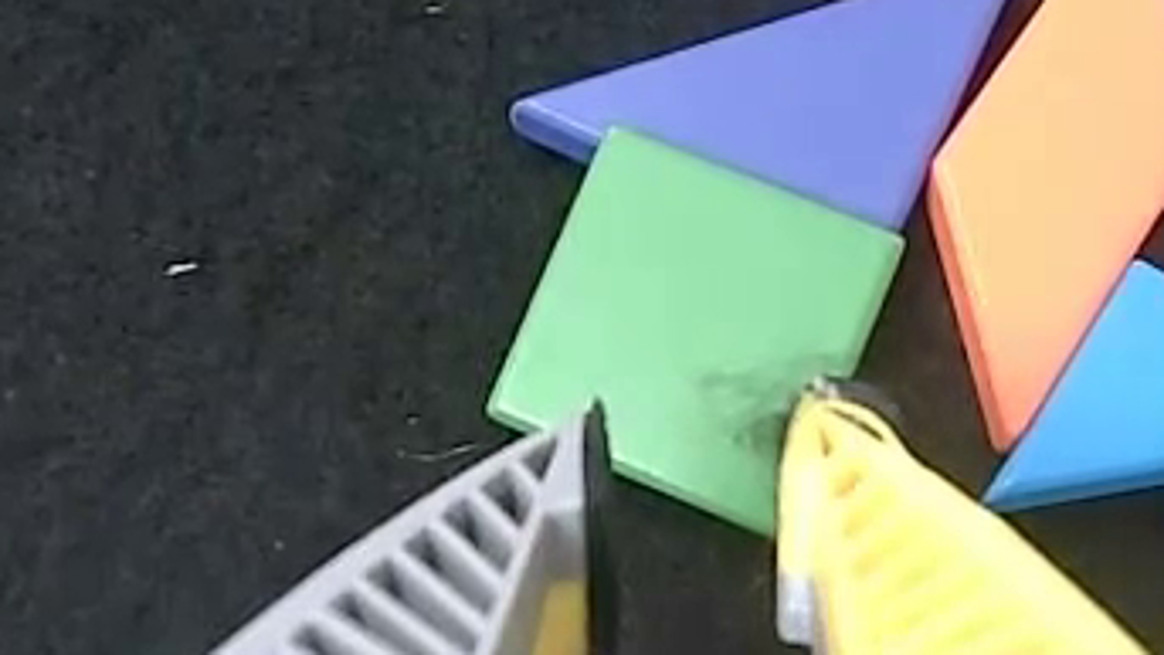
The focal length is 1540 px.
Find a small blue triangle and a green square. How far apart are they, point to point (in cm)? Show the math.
Small blue triangle: at (829, 103), depth ~ 17.7 cm
Green square: at (707, 290), depth ~ 16.1 cm
Difference across the image ~ 2.5 cm
Depth difference = 17.7 - 16.1 = 1.6 cm
Total distance = sqrt(difference across the image**2 + depth difference**2) = sqrt(2.5**2 + 1.6**2) = 3.0 cm
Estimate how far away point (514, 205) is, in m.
0.179
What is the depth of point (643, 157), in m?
0.165
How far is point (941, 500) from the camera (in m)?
0.117
